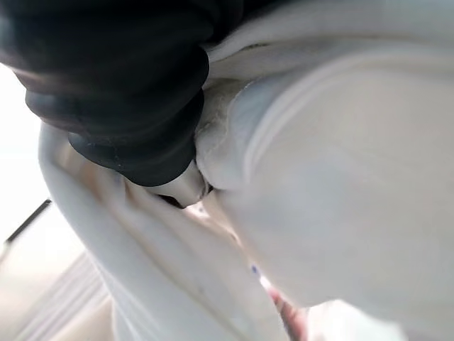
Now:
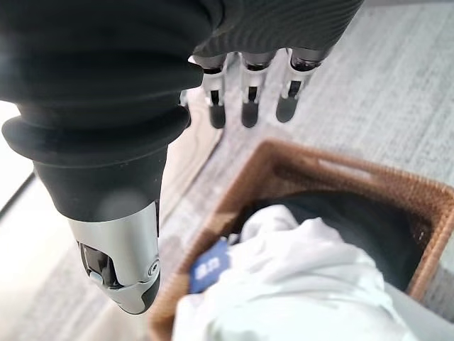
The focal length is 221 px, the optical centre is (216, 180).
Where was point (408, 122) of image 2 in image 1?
out of view
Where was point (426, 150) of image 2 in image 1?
out of view
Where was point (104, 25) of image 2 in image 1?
on the gripper
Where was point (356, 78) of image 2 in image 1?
out of view
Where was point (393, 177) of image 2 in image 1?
out of view
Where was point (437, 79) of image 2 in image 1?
out of view
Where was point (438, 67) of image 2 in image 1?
out of view
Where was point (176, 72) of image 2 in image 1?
on the gripper
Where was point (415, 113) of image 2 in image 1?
out of view
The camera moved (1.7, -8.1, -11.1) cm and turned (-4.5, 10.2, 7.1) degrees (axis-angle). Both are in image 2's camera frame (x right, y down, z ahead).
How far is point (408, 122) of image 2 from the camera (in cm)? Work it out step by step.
In image 1: out of view, so can't triangulate
Depth ≈ 51.0 cm
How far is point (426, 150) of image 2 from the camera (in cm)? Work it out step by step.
In image 1: out of view, so can't triangulate
Depth ≈ 47.0 cm
